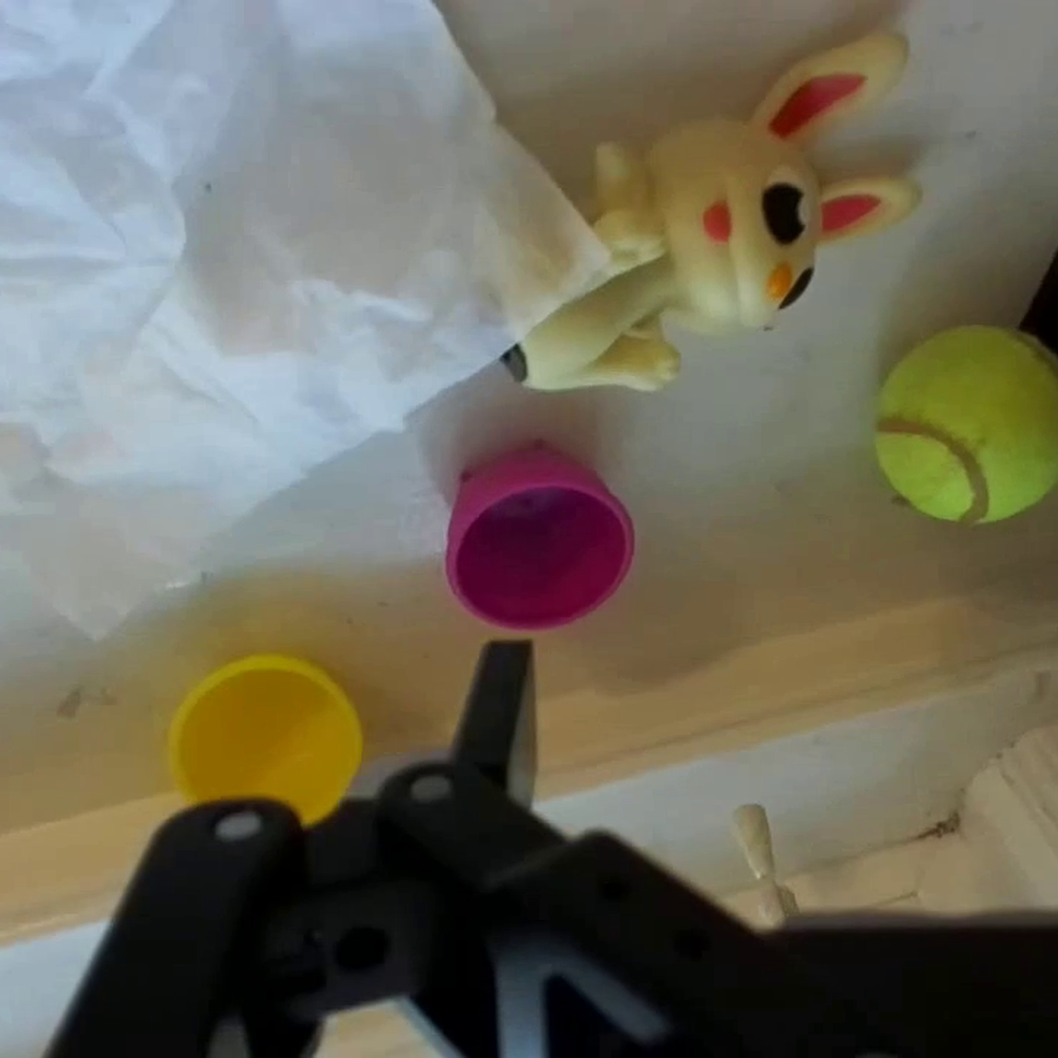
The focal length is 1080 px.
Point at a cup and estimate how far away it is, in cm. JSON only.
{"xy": [538, 556], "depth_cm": 36.9}
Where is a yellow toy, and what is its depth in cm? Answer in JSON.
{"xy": [714, 210], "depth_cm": 27.7}
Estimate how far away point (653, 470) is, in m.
0.38
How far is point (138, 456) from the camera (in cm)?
32.2
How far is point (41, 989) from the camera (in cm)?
34.3
